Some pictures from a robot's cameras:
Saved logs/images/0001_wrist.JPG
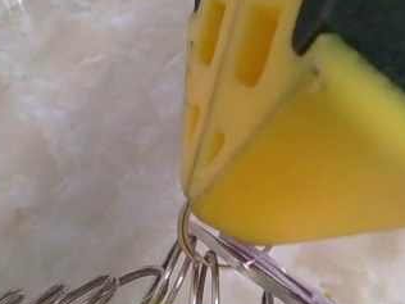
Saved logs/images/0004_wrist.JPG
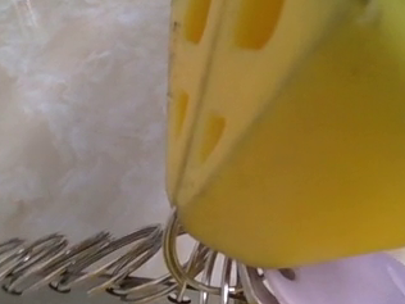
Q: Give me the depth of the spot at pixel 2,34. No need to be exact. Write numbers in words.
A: Four hundred seventeen millimetres
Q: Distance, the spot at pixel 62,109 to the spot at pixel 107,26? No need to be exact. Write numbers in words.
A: Ninety-nine millimetres
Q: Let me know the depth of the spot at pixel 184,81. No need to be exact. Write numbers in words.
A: Sixty-seven millimetres
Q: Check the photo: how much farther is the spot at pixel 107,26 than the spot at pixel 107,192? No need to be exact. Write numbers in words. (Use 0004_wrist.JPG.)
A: One hundred eleven millimetres
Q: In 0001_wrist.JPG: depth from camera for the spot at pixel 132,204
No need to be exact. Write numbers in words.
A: Three hundred one millimetres
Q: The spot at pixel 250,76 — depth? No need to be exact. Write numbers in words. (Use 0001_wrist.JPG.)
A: Sixty-six millimetres
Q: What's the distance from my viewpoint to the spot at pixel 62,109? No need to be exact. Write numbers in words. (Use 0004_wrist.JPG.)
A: Three hundred fifty-four millimetres
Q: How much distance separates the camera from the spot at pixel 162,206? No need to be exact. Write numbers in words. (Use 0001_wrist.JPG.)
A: Two hundred ninety-nine millimetres
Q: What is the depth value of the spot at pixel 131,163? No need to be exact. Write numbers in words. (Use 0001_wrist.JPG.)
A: Three hundred twenty-one millimetres
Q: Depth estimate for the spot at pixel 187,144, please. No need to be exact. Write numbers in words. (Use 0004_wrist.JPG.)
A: Sixty-two millimetres
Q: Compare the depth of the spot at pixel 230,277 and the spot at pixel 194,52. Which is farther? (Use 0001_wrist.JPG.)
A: The spot at pixel 230,277
